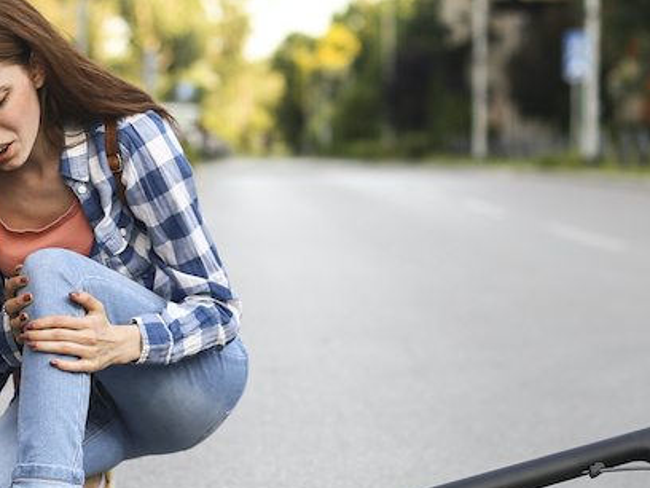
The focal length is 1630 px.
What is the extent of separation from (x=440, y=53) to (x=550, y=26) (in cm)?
1968

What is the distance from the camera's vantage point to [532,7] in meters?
65.4

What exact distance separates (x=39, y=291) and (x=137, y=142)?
1.27ft

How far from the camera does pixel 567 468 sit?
10.5 ft

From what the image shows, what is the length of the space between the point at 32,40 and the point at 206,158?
2011 inches

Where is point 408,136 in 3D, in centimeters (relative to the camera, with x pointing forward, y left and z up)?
(6756, -345, 441)

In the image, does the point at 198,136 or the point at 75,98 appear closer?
the point at 75,98

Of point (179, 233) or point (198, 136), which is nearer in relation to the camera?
point (179, 233)

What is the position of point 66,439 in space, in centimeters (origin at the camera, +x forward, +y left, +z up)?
(306, 48, -37)

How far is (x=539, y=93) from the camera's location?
55444 mm

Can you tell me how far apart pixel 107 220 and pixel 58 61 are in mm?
338

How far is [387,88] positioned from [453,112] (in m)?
8.75

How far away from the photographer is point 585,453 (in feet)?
10.5

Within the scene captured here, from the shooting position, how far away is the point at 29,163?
131 inches

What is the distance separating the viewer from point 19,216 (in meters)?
3.36

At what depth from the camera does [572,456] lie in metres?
3.20

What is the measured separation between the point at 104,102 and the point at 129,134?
79 millimetres

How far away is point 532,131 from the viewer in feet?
213

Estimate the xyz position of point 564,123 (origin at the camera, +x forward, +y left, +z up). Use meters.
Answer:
(54.70, -8.01, 4.01)

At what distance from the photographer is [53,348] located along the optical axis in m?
3.05
